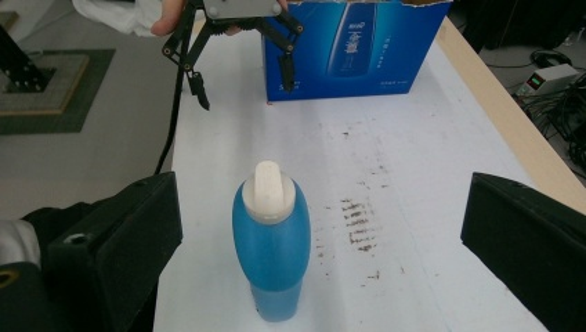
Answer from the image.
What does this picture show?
A blue bottle with a white top stands on a white tabletop between two dark gripper jaws, with a blue box and another gripper behind it.
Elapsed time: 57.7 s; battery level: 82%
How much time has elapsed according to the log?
The elapsed time is 57.7 seconds.
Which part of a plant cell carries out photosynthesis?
The chloroplast
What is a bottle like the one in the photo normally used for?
It is normally used for holding liquid.
What's the distance to the white cap at pixel (267, 187) from the camera position? Answer in mm.
~175 mm
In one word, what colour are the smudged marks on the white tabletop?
Dark
